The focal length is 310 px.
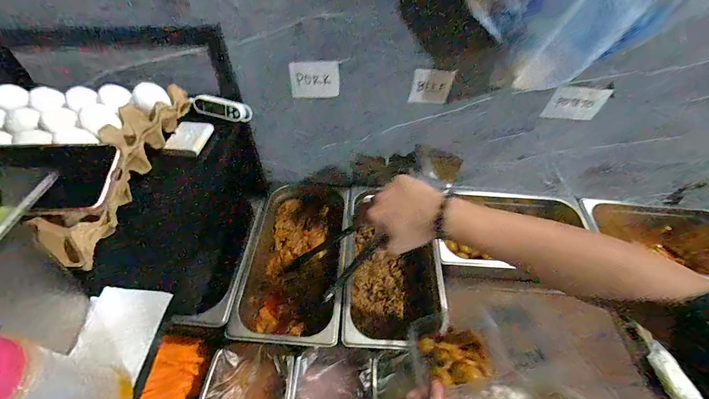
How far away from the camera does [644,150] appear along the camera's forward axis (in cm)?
49.6

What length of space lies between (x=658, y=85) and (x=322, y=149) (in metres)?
0.499

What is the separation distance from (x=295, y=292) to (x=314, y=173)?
237 mm

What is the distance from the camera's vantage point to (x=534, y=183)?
25.22 inches

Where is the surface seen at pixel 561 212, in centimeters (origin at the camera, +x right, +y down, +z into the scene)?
(44.7, 2.7, 67.2)

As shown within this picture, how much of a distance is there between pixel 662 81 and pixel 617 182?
0.312 metres

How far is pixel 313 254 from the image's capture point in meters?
0.614

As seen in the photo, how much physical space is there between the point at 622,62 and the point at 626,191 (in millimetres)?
318

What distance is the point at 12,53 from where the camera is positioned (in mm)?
458

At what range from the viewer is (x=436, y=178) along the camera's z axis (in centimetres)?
65.3

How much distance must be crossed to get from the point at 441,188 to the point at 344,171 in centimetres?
21.2

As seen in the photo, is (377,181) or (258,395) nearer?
(258,395)

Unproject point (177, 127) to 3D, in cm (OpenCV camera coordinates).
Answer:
(-25.9, -10.6, 45.5)

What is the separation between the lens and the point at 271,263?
2.085ft

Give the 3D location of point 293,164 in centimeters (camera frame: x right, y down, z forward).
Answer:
(-12.3, -7.0, 63.0)

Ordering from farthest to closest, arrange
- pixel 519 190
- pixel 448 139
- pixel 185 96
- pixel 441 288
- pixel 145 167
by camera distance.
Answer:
pixel 519 190 → pixel 448 139 → pixel 441 288 → pixel 185 96 → pixel 145 167

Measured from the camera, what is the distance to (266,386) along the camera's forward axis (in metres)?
0.496

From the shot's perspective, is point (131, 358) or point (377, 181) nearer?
point (131, 358)

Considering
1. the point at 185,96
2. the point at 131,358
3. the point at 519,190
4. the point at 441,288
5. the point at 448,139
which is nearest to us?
the point at 131,358

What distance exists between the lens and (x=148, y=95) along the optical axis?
1.398 feet

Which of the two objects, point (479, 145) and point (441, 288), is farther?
point (479, 145)

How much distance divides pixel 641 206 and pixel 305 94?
2.507 feet

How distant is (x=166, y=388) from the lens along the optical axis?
51.1 centimetres
